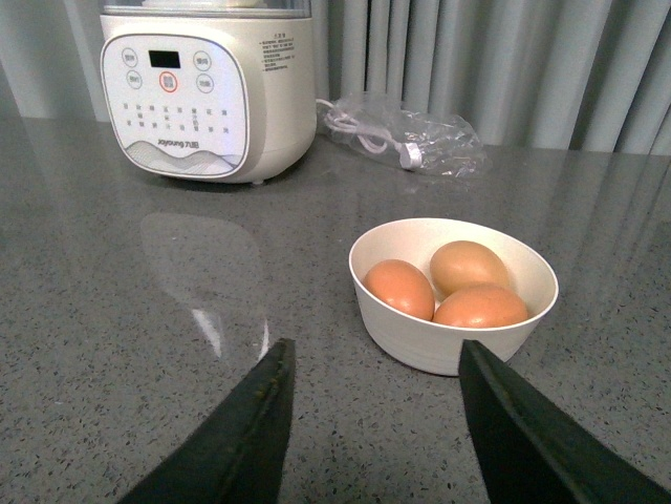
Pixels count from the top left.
Estimate the sideways and vertical offset of the white appliance from the gripper's line of sight. Measure in centimeters. left: 12cm, up: 2cm
Say whether the egg at pixel (x=392, y=280) is less than 20cm from the pincer tips. Write 1 for yes and 0 for no. 1
How much reach is still needed along the approach axis to get level with the bowl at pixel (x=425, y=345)? Measure in centimeters. 8cm
Looking down the gripper's axis, how far ahead of the tips is the white appliance? Measure in centimeters. 33cm
The bowl, left or right of the fingertips, and how much? Measure in centimeters. right: 4cm
